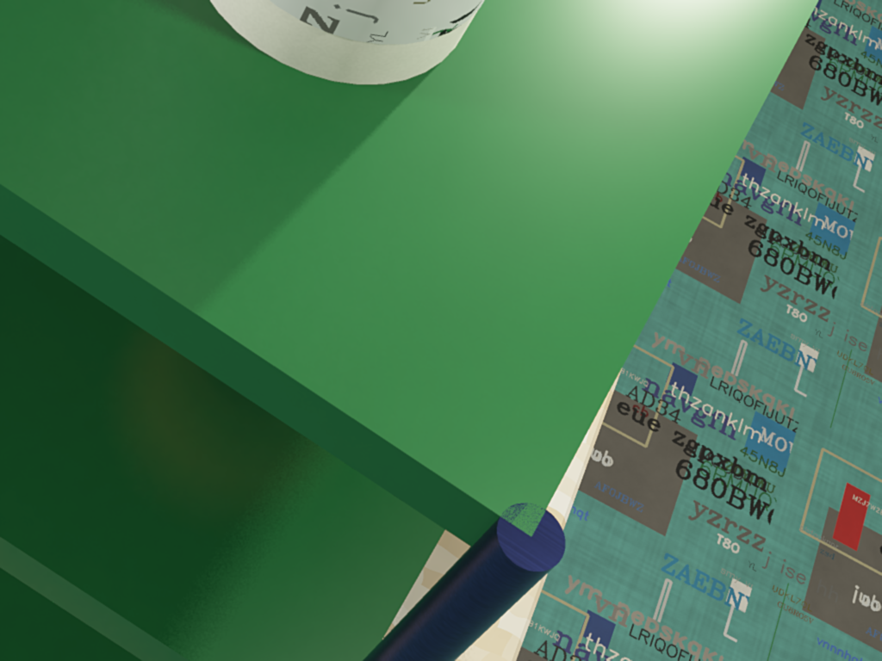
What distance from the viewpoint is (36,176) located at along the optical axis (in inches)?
15.21

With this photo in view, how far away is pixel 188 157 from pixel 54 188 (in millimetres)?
30

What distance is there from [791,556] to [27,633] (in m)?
1.34

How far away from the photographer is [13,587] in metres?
0.63

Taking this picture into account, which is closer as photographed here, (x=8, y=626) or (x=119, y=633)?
(x=119, y=633)

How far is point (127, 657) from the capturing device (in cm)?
63.6

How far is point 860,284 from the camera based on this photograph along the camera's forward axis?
2.08 metres

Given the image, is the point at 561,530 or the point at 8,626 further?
the point at 8,626

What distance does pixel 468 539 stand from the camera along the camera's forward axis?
1.306ft

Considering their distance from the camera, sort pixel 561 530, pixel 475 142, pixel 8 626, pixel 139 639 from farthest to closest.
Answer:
pixel 8 626 > pixel 139 639 > pixel 475 142 > pixel 561 530

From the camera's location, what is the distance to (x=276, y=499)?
52.8 cm

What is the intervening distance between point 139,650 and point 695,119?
0.652 feet

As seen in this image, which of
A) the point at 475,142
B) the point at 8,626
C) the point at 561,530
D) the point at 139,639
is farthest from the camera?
the point at 8,626

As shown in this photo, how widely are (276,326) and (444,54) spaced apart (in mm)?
86

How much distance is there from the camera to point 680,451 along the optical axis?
1883 millimetres

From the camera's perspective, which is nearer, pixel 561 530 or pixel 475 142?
pixel 561 530

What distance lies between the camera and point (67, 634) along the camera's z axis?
0.63 metres

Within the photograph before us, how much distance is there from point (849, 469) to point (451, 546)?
1298 millimetres

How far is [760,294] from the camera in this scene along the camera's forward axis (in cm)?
202.3

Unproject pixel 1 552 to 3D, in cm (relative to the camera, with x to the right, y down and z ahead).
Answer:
(-11.4, 5.8, 49.9)

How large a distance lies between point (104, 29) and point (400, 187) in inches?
2.82

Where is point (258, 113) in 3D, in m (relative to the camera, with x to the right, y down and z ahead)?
(-0.039, -0.047, 0.415)

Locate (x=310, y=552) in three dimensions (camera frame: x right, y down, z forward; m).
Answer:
(-0.036, 0.060, 0.524)
